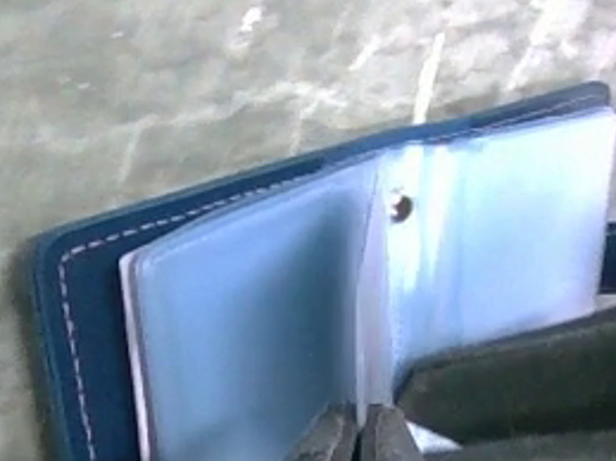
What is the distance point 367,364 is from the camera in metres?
0.192

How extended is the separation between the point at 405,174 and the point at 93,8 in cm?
7.3

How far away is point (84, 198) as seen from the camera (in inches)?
5.65

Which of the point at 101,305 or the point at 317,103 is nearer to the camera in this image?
the point at 101,305

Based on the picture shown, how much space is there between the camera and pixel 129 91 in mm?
145

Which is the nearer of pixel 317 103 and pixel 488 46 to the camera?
pixel 317 103

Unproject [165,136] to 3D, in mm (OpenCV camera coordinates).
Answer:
(-22, -14, 151)

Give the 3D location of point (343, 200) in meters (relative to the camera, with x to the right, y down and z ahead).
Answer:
(0.007, -0.005, 0.178)

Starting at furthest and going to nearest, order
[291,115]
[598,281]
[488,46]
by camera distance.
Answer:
1. [598,281]
2. [488,46]
3. [291,115]

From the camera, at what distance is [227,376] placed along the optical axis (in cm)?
16.8

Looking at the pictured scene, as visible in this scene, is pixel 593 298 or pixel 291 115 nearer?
pixel 291 115

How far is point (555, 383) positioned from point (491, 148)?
2.10 inches

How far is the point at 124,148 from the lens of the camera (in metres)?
0.147

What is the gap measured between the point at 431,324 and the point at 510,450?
0.146ft

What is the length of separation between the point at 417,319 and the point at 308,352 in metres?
0.029

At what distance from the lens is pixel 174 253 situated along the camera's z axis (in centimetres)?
15.3

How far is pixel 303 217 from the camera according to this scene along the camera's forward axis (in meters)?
0.172

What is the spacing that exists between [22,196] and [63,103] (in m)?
0.014

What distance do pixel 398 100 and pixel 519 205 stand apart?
4.8 centimetres

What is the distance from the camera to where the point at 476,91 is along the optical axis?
0.667 ft

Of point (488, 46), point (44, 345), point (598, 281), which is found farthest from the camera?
point (598, 281)

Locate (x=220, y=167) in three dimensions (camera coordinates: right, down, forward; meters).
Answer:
(-0.014, -0.010, 0.160)

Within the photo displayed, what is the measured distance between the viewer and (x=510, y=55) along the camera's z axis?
20.9 cm
